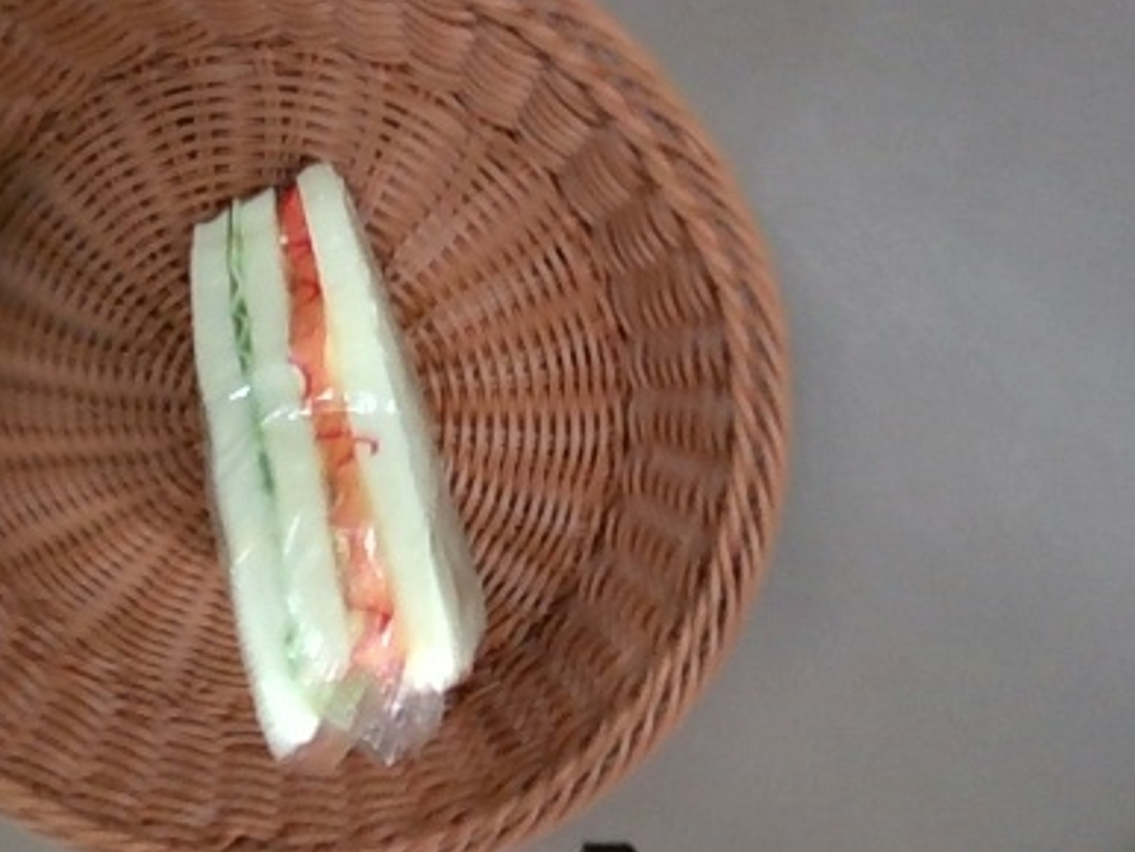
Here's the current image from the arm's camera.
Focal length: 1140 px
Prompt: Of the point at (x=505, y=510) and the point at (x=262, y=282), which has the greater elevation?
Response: the point at (x=262, y=282)

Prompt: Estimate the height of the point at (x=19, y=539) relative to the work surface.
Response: roughly 0.8 in

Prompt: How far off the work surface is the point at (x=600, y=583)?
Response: roughly 0.8 in

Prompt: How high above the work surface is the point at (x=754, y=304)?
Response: roughly 2.3 in

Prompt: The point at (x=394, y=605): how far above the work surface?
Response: roughly 4.1 in

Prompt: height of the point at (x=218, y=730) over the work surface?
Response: roughly 1.1 in

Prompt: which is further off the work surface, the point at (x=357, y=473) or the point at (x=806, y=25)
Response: the point at (x=357, y=473)

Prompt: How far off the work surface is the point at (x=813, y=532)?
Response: roughly 0.0 in

